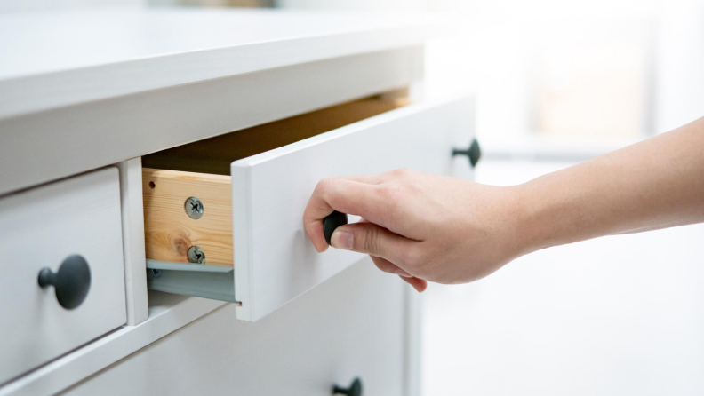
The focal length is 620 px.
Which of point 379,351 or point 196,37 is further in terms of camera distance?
point 379,351

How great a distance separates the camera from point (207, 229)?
1.29ft

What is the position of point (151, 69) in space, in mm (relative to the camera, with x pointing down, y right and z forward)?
(-71, -111, 344)

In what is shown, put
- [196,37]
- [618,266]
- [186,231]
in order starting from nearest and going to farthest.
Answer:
[186,231]
[196,37]
[618,266]

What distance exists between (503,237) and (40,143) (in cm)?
30

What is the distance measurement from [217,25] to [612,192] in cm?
42

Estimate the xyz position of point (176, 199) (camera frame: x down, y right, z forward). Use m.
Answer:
(0.00, -0.11, 0.40)

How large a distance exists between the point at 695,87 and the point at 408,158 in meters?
1.61

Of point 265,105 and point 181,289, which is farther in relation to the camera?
point 265,105

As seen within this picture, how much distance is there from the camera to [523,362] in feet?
5.17

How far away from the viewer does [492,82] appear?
2043 millimetres

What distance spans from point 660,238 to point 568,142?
1.40ft

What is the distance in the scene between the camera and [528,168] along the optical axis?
206 centimetres

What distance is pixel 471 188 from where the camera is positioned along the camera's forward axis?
445 mm

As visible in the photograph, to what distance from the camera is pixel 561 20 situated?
2020mm

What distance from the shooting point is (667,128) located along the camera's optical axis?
1950 millimetres

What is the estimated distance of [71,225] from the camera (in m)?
0.35

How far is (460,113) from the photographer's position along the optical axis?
2.16 ft

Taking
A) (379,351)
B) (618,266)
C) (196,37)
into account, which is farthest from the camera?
(618,266)

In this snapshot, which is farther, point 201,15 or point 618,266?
point 618,266

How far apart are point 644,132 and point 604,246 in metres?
0.42

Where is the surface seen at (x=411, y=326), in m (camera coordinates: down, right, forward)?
(0.17, 0.08, 0.84)

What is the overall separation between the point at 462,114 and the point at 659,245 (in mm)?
1459
